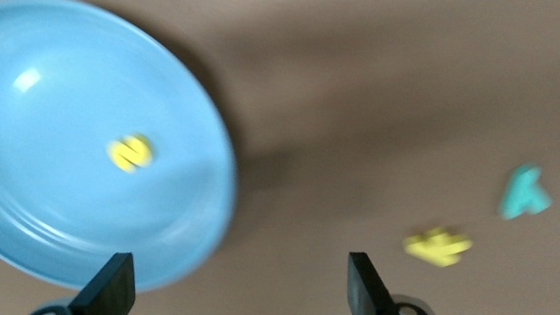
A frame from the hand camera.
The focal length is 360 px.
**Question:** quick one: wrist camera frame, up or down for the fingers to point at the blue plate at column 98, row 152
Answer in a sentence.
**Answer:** Move the hand up.

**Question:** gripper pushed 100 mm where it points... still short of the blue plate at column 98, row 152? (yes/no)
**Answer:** no

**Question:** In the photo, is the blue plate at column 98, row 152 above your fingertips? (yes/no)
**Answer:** Yes.

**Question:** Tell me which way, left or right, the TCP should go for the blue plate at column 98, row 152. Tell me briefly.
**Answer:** Easy: left.

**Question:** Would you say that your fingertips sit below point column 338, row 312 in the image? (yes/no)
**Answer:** No.

